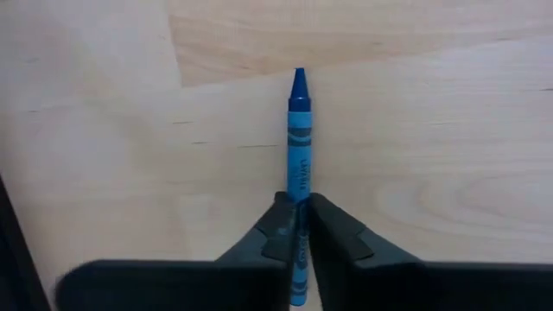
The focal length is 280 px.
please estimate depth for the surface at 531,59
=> Around 3.5 inches
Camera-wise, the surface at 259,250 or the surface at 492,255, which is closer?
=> The surface at 259,250
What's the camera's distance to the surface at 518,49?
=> Around 3.5 inches
